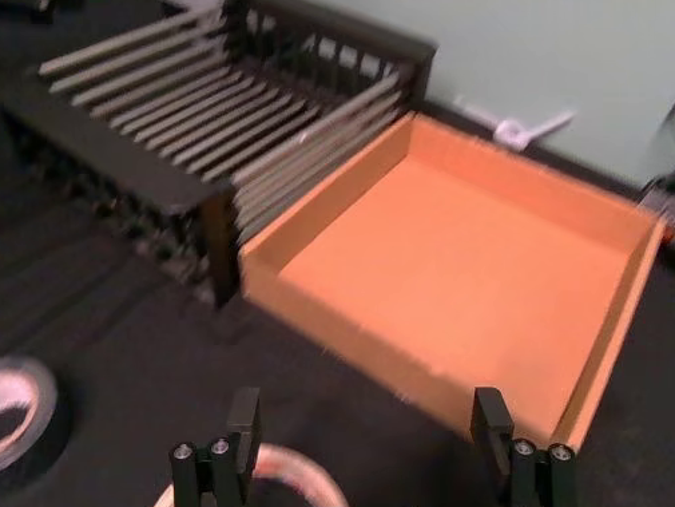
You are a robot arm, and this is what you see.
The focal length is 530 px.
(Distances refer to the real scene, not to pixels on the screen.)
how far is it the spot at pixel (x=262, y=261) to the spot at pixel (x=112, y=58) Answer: ~226 millimeters
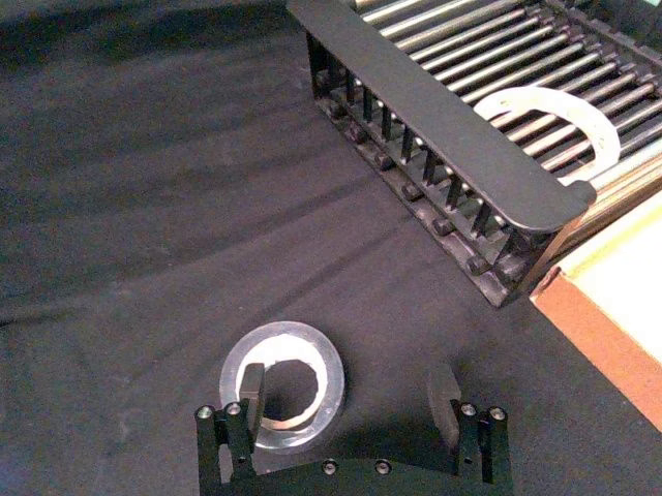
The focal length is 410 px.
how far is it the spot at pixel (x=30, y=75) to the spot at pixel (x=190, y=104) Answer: ~177 millimeters
